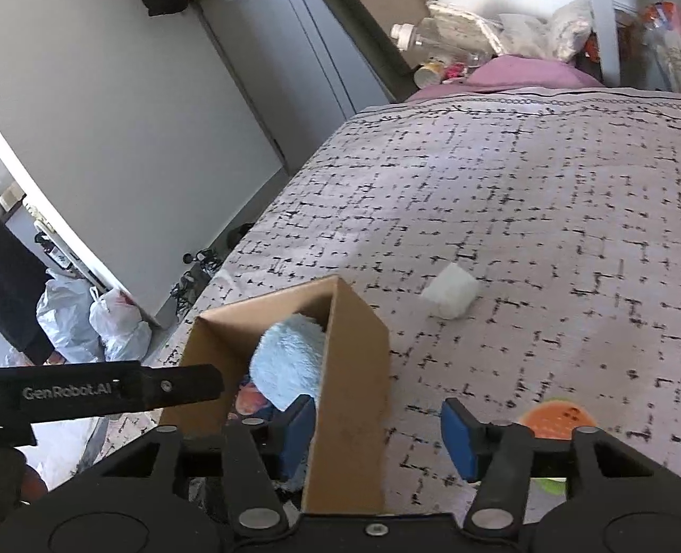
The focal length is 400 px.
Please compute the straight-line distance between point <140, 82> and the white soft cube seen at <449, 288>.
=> 1.43 meters.
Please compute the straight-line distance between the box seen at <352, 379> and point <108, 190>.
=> 1.32 meters.
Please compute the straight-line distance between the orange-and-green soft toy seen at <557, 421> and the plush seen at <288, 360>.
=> 0.18 meters.
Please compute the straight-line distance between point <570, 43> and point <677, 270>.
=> 0.62 meters.
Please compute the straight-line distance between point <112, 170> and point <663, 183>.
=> 1.48 meters.
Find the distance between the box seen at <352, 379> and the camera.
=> 0.25 meters.
